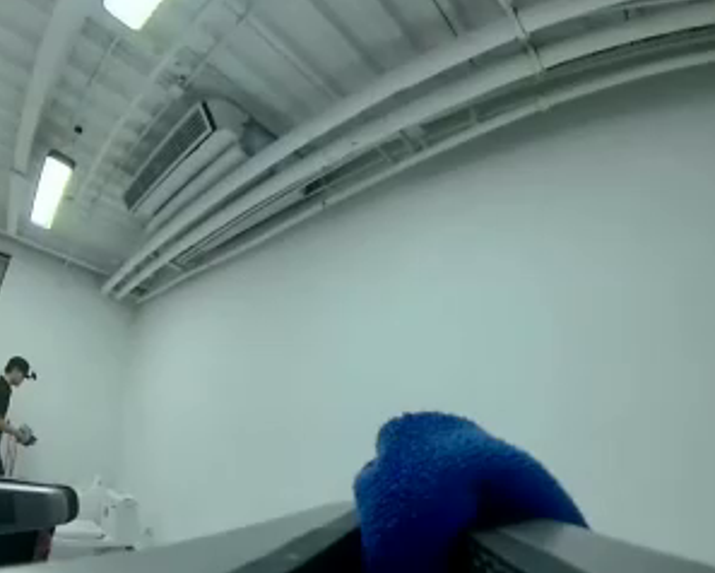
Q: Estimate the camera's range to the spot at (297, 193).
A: Roughly 7.2 feet.
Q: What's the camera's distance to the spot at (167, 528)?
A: Somewhere near 7.3 feet.
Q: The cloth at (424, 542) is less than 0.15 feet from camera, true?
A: no
